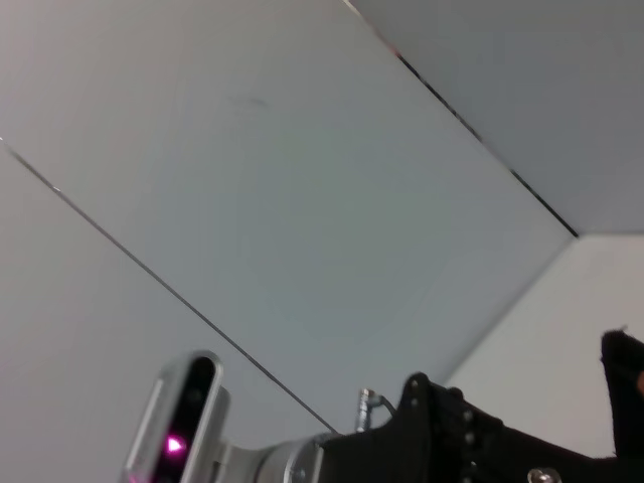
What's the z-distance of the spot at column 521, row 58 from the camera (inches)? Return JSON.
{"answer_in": 23.6}
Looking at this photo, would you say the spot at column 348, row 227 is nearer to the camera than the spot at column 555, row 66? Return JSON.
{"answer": false}
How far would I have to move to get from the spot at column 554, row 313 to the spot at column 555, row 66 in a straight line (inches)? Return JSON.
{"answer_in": 11.5}
